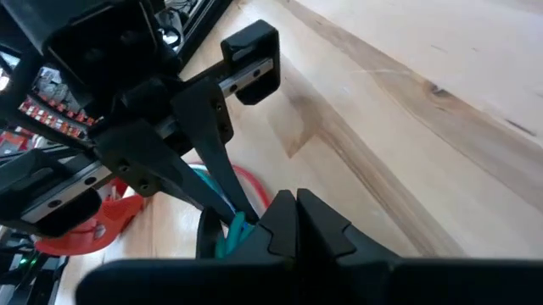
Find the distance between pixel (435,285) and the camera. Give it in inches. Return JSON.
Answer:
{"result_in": 1.4}
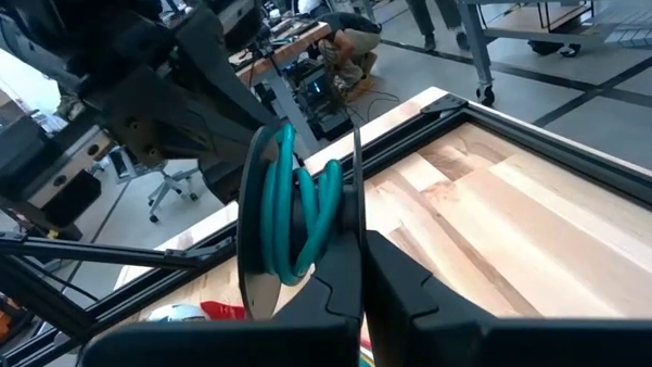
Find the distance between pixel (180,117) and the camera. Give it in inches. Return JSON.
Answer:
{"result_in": 6.8}
